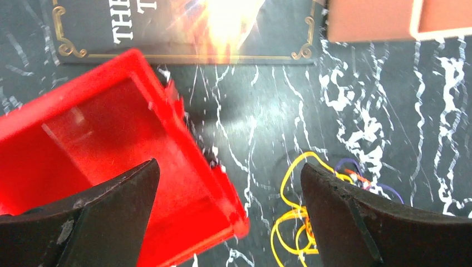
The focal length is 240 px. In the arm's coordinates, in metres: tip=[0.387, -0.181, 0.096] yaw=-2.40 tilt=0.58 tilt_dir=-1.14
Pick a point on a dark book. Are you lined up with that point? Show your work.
Dark book: at (186, 31)
Going straight down, the gripper lands at: (211, 127)
Offset right in the picture: about -0.019 m
Offset up in the picture: about 0.081 m
Picture right, in the arm's axes = (cos(yaw), sin(yaw)) = (cos(-2.40), sin(-2.40)) = (-0.737, -0.675)
Picture up, in the arm's axes = (-sin(yaw), cos(yaw)) = (0.675, -0.737)
Move = offset right * picture right + offset up * picture up = -0.019 * (-0.737, -0.675) + 0.081 * (0.675, -0.737) = (0.069, -0.047) m
Target = tip + move = (0.387, -0.181) + (0.069, -0.047) = (0.456, -0.228) m
Distance to move = sqrt(0.069^2 + (-0.047)^2) = 0.083 m
Lined up (within 0.02 m)? 0.083 >= 0.02, so no
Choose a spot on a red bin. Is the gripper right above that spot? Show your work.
Red bin: at (103, 124)
Going straight down, the gripper lands at: (211, 127)
Offset right in the picture: about -0.092 m
Offset up in the picture: about 0.009 m
Picture right, in the arm's axes = (cos(yaw), sin(yaw)) = (cos(-2.40), sin(-2.40)) = (-0.737, -0.675)
Picture up, in the arm's axes = (-sin(yaw), cos(yaw)) = (0.675, -0.737)
Move = offset right * picture right + offset up * picture up = -0.092 * (-0.737, -0.675) + 0.009 * (0.675, -0.737) = (0.074, 0.055) m
Target = tip + move = (0.387, -0.181) + (0.074, 0.055) = (0.461, -0.126) m
Distance to move = sqrt(0.074^2 + 0.055^2) = 0.092 m
Lined up (within 0.02 m)? 0.092 >= 0.02, so no
